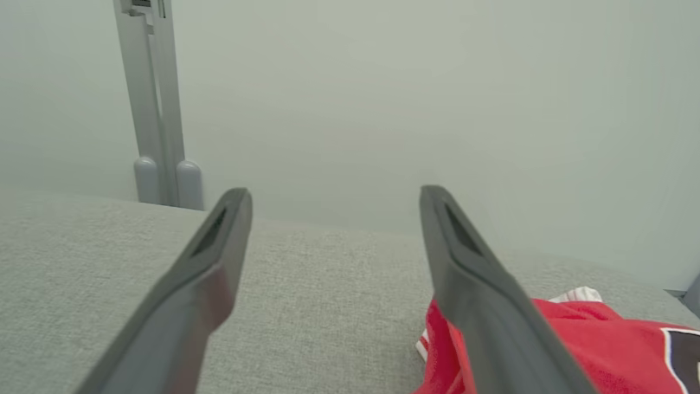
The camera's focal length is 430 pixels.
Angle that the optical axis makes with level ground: 30 degrees
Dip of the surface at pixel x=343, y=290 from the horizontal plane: 0 degrees
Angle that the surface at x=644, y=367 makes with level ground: 14 degrees
